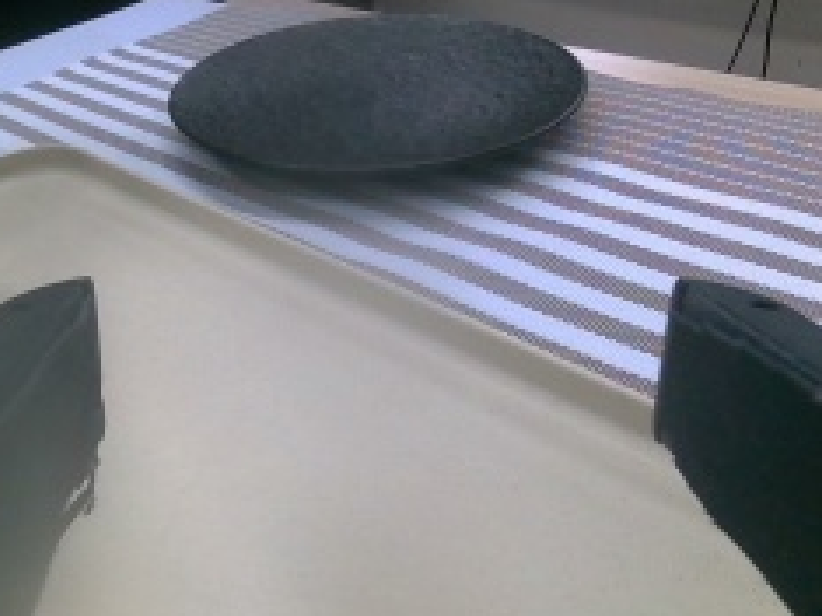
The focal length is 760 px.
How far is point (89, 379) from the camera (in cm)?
8.8
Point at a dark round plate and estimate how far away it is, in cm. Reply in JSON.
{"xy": [390, 89], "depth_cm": 40.8}
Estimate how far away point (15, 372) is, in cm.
7.4
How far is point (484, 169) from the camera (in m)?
0.340
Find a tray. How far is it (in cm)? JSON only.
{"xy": [397, 516], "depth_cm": 19.1}
